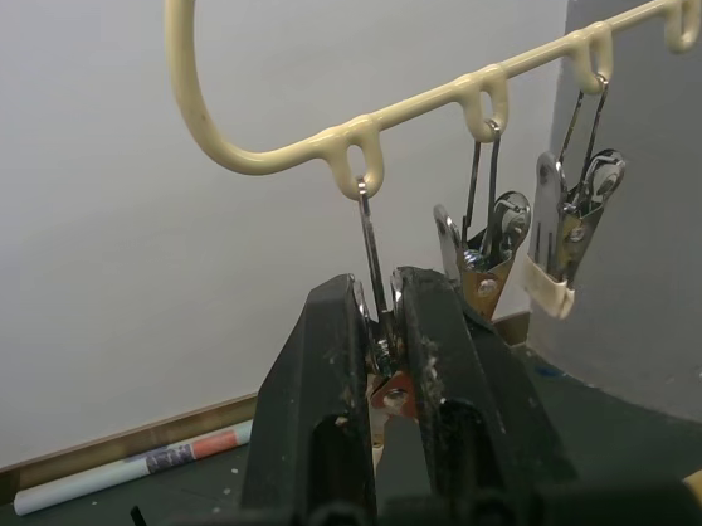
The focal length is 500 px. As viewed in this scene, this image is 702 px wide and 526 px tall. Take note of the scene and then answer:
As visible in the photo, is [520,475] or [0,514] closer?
[520,475]

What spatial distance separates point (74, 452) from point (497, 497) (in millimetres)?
999

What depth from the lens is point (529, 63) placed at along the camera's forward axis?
151 millimetres

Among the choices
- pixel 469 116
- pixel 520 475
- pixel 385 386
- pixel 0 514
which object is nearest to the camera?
pixel 520 475

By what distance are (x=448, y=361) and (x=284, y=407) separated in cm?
2.4

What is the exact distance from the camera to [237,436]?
94.3 centimetres

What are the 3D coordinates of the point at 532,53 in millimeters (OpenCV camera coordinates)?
(55, -64, 150)

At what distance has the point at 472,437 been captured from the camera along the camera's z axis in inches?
2.58

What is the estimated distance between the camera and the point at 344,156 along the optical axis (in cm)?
12.4

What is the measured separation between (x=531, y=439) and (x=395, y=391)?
0.037 metres

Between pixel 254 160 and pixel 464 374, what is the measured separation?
79 millimetres

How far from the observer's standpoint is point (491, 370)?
72mm

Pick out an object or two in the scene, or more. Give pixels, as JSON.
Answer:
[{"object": "small metal clip", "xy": [370, 244]}]

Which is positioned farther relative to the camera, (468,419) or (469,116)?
(469,116)

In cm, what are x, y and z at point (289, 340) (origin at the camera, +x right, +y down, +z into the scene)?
(-1.0, 1.3, 8.2)

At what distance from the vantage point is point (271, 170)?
125mm

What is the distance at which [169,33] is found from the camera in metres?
0.115

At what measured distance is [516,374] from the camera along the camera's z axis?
0.234 ft
